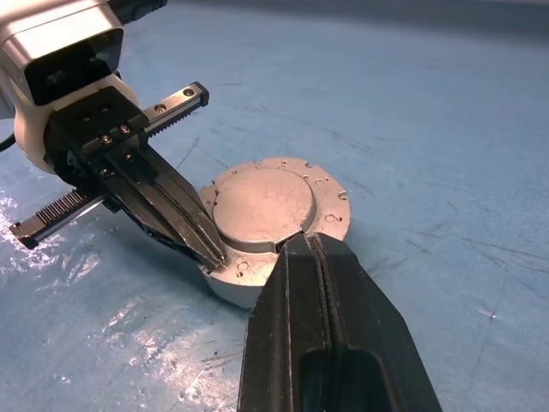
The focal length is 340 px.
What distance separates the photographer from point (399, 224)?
22.9 centimetres

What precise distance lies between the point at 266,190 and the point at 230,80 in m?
0.277

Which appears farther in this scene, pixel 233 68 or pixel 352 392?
pixel 233 68

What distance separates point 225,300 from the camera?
20.2 cm

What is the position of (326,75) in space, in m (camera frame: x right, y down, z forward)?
(0.062, -0.151, 0.386)

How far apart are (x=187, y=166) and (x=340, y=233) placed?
0.190 meters

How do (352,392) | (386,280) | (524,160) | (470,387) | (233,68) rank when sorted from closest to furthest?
(352,392)
(470,387)
(386,280)
(524,160)
(233,68)

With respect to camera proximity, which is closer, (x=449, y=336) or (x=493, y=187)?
(x=449, y=336)

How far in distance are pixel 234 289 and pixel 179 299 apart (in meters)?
0.062

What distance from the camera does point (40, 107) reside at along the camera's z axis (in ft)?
0.502

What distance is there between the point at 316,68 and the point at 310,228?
0.961 feet

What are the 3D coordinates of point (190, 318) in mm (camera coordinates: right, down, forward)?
(-48, 66, 199)

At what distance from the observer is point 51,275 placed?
23.5cm

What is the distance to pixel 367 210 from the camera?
0.790 ft

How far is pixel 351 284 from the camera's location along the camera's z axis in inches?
2.82

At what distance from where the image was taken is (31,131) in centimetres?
16.3

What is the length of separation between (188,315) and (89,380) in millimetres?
62

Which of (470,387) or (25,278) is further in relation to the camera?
(25,278)

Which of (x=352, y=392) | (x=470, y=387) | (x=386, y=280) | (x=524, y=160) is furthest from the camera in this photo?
(x=524, y=160)

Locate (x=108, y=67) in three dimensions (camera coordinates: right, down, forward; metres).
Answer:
(-0.080, -0.068, 0.163)

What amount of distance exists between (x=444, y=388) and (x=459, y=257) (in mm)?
79

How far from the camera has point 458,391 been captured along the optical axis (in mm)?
159

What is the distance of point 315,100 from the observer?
352 millimetres
